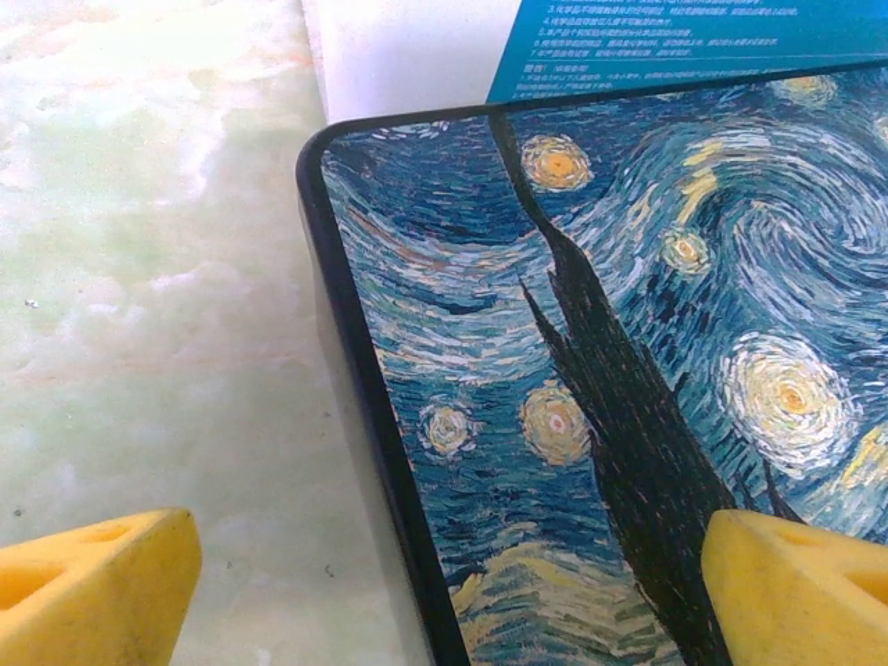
jaw alignment to the Starry Night box near 652,319 (inches; count right and down as positive): [1.7, -0.7]
forward reach from fingertips to the Starry Night box near 652,319 (inches): 1.4
